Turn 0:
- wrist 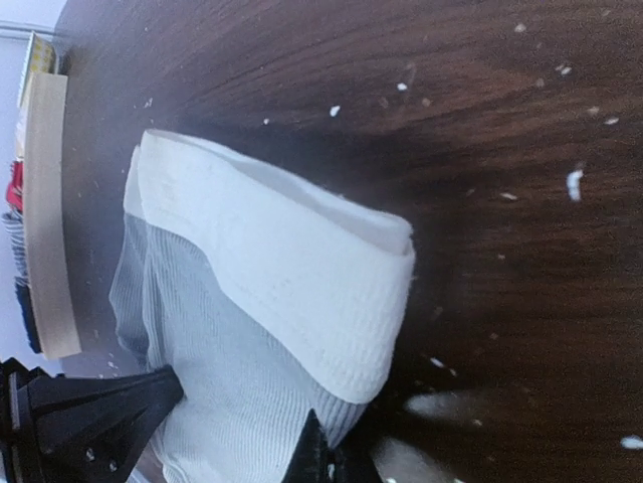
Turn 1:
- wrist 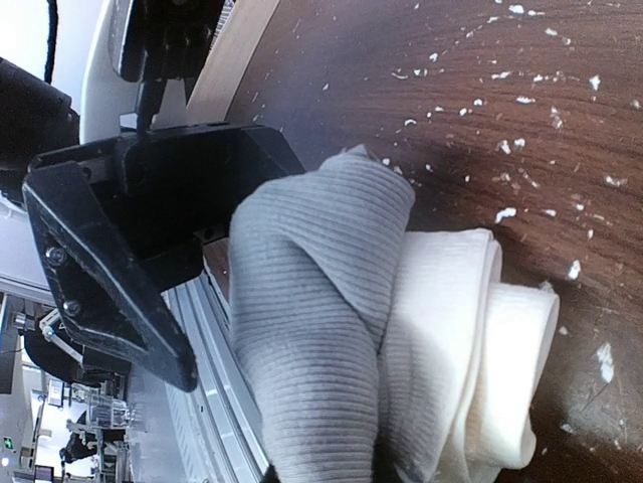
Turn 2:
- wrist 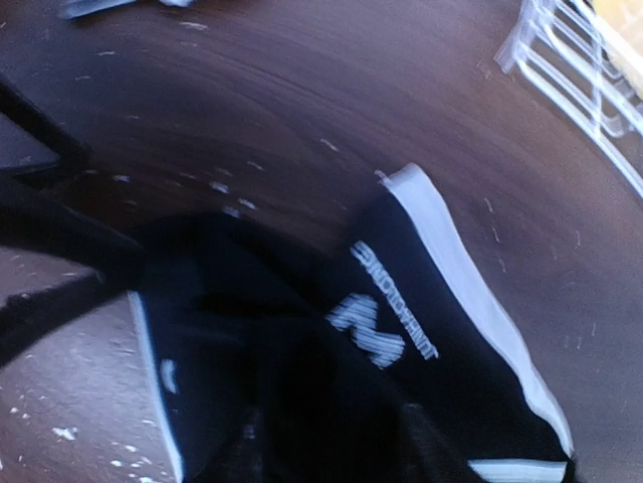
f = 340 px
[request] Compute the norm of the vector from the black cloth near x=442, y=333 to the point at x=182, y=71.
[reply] About 17.0 cm.
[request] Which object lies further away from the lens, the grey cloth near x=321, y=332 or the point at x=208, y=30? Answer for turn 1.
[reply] The point at x=208, y=30.
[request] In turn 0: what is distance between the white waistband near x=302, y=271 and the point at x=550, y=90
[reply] About 8.0 cm.
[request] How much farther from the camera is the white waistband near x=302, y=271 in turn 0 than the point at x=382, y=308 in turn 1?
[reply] 2.6 cm.
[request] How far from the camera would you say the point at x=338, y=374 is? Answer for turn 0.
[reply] About 8.9 cm.
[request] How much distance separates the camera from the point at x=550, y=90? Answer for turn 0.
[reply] About 6.1 cm.
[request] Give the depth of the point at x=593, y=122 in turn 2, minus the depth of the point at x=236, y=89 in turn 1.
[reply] -21.0 cm.
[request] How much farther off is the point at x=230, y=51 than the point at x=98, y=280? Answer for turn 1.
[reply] About 28.8 cm.
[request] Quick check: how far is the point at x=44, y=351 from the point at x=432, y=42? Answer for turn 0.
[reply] About 44.5 cm.
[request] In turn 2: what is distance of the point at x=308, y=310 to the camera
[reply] About 12.1 cm.
